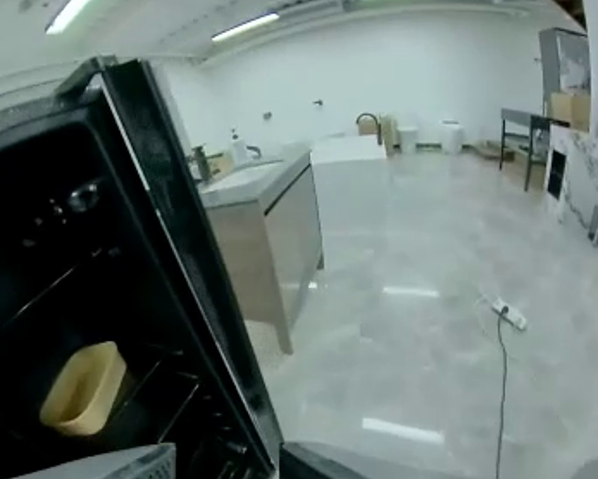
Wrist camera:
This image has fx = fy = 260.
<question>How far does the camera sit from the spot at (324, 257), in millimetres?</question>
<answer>1969</answer>
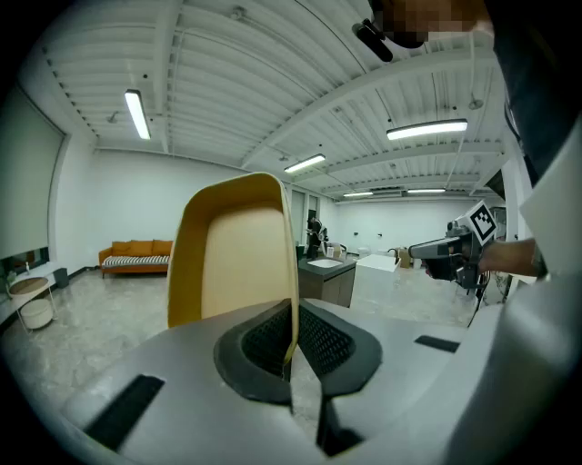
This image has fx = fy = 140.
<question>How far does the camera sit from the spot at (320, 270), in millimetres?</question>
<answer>1319</answer>
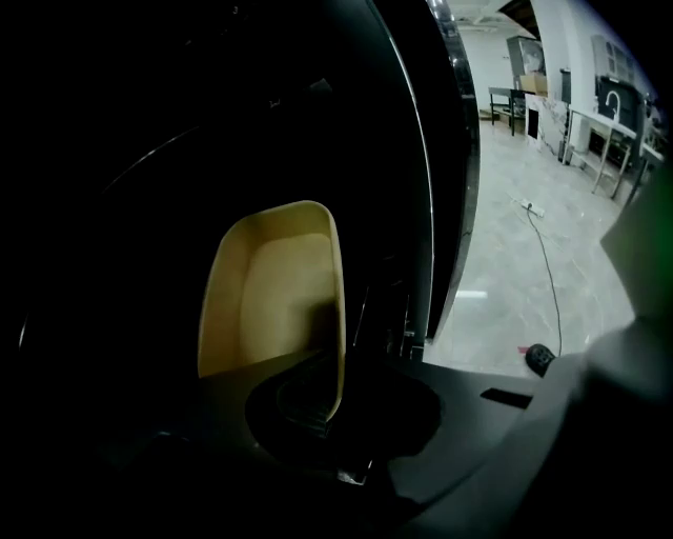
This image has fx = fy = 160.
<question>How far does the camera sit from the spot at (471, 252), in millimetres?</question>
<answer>799</answer>
